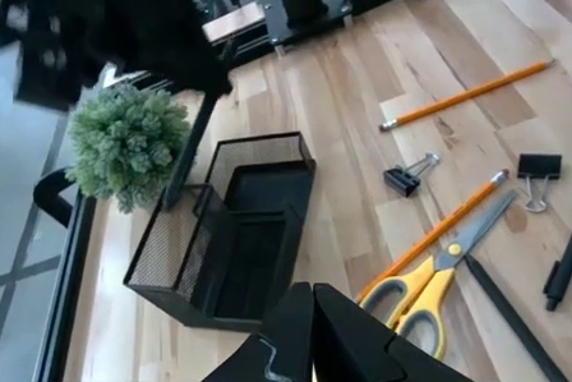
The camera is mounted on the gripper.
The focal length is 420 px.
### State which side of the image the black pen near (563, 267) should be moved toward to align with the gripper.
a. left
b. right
a.

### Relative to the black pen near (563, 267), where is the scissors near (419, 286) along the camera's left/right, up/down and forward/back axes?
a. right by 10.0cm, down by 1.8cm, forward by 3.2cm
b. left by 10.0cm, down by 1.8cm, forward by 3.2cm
b.

